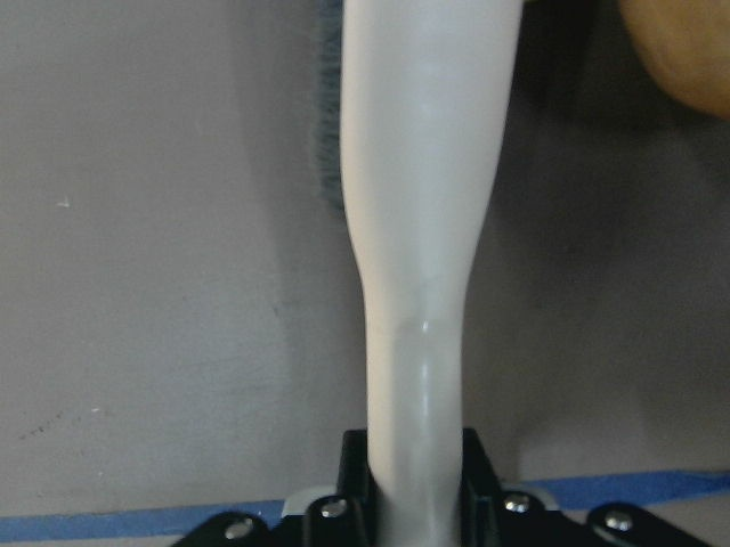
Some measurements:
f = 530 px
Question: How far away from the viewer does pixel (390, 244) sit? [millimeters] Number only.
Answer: 110

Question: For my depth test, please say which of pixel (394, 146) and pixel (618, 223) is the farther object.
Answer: pixel (618, 223)

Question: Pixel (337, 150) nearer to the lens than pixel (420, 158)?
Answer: no

